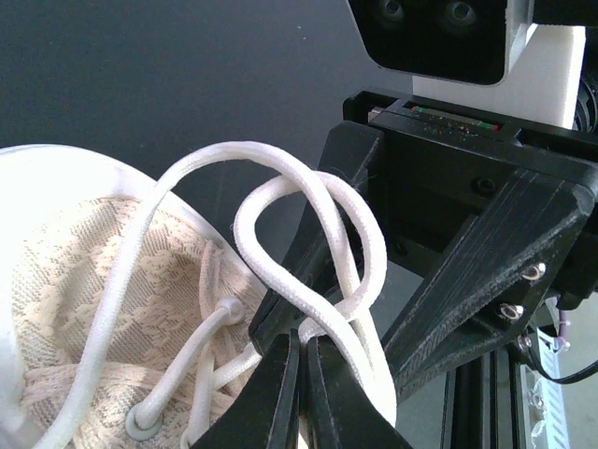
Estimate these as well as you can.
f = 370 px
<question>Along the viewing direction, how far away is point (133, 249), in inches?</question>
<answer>4.1 in</answer>
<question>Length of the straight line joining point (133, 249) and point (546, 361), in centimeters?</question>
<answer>42.0 cm</answer>
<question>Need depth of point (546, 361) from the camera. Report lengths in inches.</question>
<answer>14.5 in</answer>
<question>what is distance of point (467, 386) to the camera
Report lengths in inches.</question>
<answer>11.1 in</answer>
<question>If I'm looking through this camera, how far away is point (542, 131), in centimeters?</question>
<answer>10.9 cm</answer>
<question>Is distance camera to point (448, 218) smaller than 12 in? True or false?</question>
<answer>true</answer>
